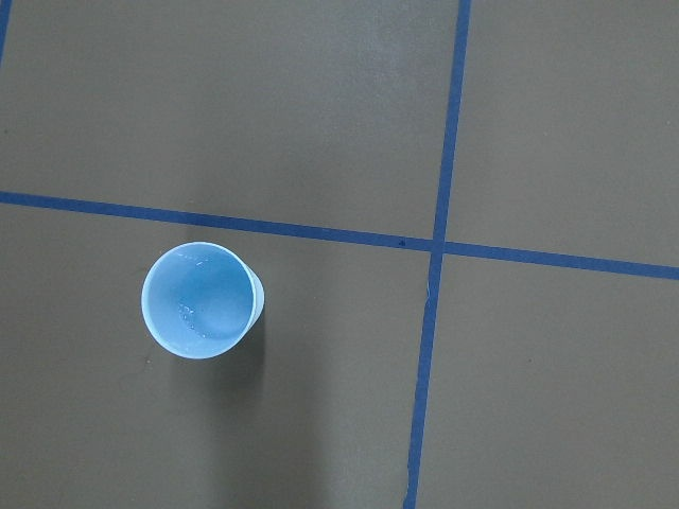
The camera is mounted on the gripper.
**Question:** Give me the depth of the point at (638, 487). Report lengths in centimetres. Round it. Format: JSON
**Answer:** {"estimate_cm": 39}

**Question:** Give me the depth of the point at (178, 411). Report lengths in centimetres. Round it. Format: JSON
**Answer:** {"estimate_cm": 41}

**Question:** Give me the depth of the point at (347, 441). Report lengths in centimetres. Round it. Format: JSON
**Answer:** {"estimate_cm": 40}

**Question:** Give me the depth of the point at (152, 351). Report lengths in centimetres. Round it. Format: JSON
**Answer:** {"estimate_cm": 41}

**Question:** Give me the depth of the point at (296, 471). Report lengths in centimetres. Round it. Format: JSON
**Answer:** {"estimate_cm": 40}

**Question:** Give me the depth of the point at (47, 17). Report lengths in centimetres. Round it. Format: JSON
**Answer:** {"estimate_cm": 43}

